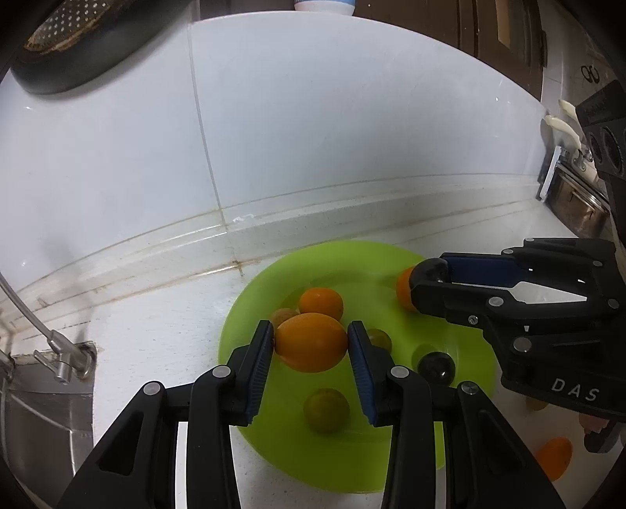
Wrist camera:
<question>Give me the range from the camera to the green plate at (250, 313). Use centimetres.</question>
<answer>Somewhere near 18.6 centimetres.</answer>
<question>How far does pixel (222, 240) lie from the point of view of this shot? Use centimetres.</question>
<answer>Pixel (222, 240) sits about 23.0 centimetres away.</answer>
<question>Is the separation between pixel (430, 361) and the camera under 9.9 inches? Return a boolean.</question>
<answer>True</answer>
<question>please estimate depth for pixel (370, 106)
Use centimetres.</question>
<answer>About 19.4 centimetres.</answer>
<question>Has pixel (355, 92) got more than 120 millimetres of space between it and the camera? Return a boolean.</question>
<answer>True</answer>
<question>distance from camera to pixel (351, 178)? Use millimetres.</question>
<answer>Estimated at 246 millimetres.</answer>
